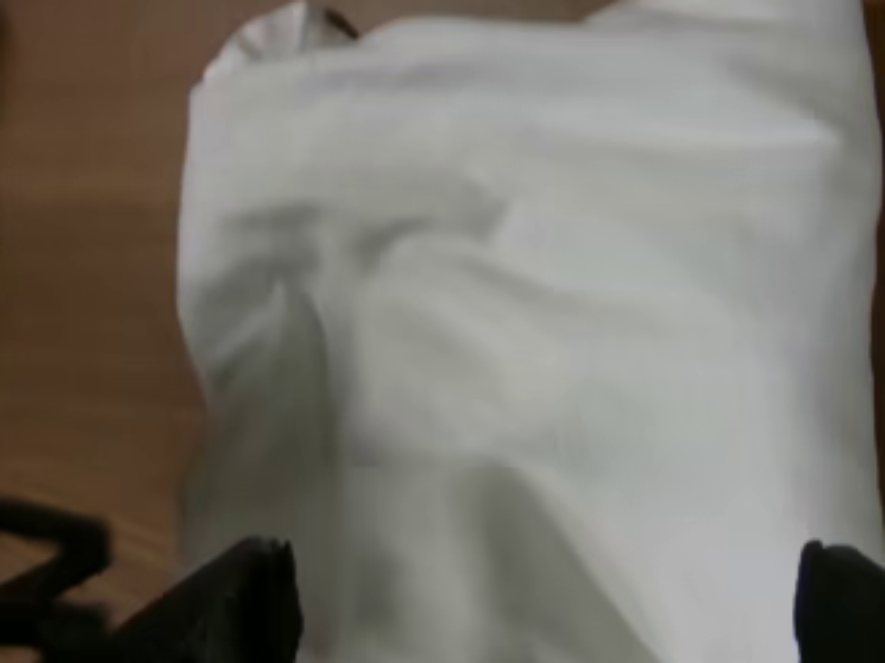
How far does the hand have to reach forward to get level with the white cloth near (528,218)?

0.15 m.

am I lined up on the white cloth near (528,218) to within 0.009 m

No.

